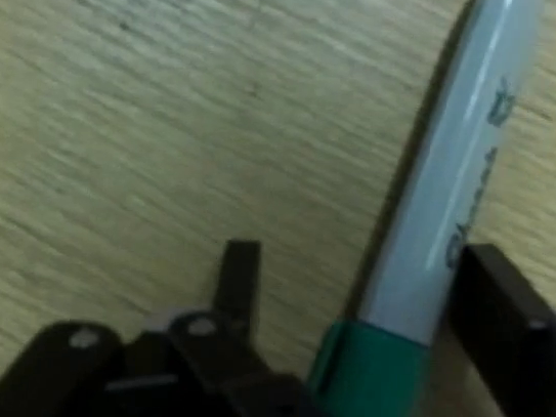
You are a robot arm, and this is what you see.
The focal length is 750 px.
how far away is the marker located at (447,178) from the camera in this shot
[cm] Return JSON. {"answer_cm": 16.0}
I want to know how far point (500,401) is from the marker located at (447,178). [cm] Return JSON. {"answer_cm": 4.5}
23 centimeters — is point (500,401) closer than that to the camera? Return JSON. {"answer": true}
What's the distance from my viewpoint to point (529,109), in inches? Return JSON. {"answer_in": 7.0}
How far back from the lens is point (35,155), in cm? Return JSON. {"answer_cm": 16.4}
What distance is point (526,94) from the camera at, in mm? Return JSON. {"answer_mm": 179}
